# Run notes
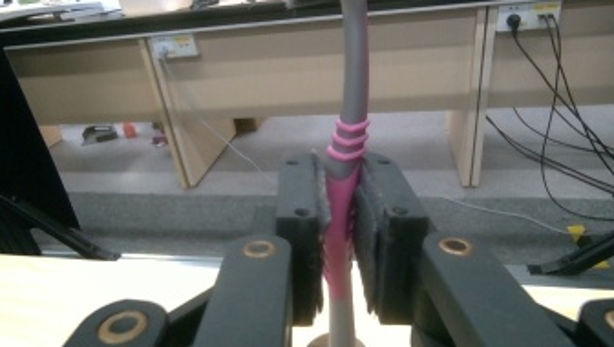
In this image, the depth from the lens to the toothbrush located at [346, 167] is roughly 0.09 m.
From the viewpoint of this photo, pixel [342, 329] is 0.11 m away.
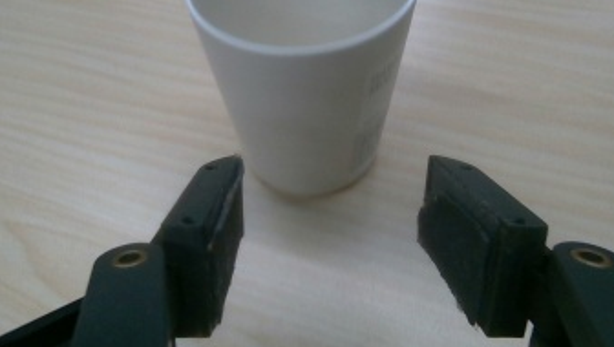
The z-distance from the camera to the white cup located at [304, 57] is 0.11 m.
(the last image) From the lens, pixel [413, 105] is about 0.22 m away.
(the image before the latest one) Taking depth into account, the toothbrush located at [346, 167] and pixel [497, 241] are 1.40 m apart.
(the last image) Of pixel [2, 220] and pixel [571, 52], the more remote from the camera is pixel [571, 52].
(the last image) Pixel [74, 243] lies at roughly 0.19 m from the camera.
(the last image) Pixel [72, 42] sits 0.26 m from the camera.
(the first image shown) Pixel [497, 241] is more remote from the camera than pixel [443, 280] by 1.26 m.
